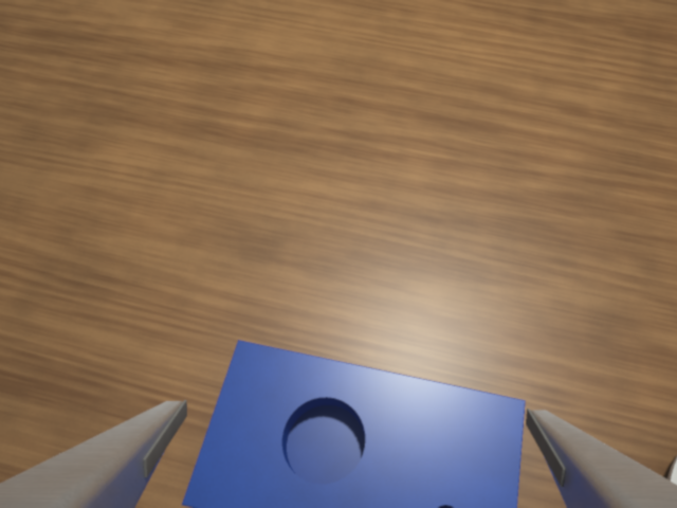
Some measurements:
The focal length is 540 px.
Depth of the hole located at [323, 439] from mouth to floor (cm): 1.8
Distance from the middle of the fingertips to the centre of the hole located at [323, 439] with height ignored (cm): 2.0
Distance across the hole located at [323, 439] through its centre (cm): 3.9
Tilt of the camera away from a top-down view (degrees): 28
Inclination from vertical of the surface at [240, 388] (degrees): 90
